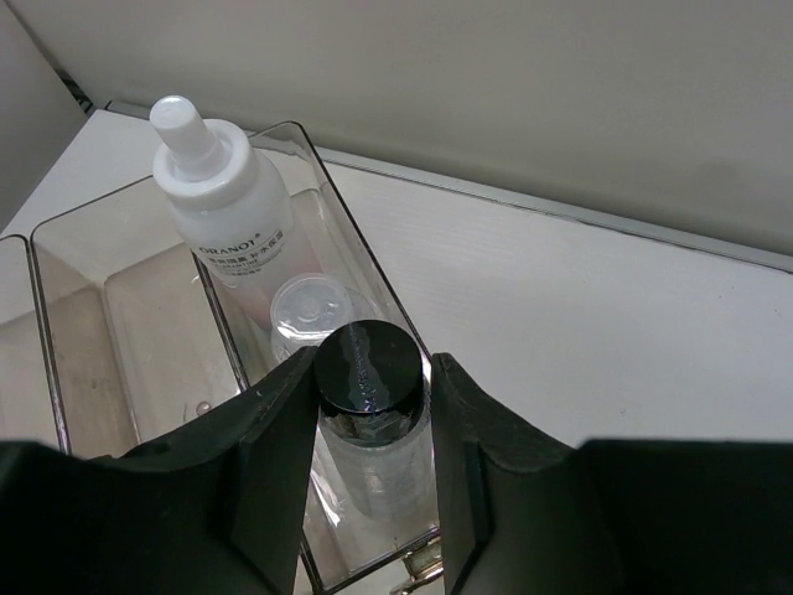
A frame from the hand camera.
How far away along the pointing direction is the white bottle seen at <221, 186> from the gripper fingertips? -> about 4.6 cm
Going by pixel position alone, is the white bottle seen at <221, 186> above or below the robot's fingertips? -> above
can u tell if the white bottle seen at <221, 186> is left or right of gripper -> left
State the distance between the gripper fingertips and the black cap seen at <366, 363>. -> about 2.3 cm
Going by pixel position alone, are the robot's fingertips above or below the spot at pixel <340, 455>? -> above
